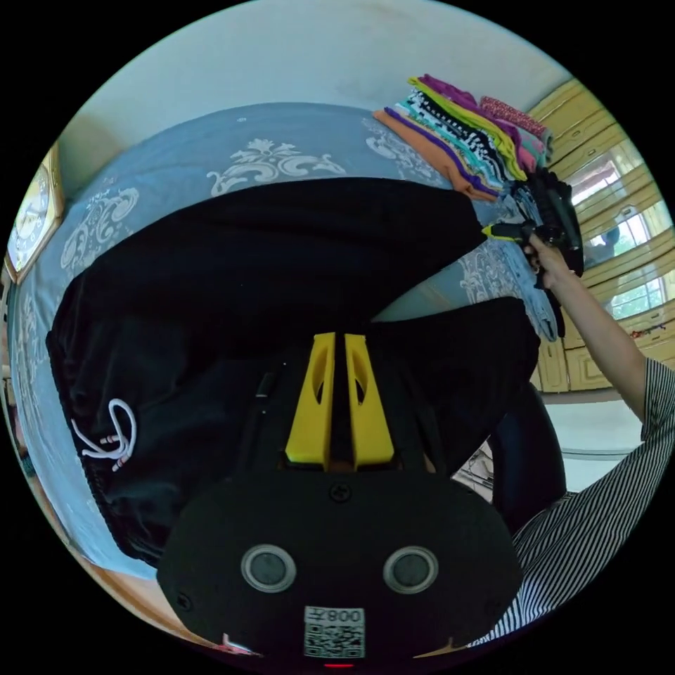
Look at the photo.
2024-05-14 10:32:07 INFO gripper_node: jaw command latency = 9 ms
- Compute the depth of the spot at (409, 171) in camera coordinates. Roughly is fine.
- 67 centimetres from the camera.
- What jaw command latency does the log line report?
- 9 ms
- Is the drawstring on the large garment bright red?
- No, the drawstring is white.
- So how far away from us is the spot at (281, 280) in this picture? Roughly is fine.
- That's 40 centimetres.
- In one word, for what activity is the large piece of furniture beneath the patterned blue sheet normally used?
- Sleeping
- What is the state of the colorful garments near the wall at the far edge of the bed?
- They are folded and arranged in a stack.
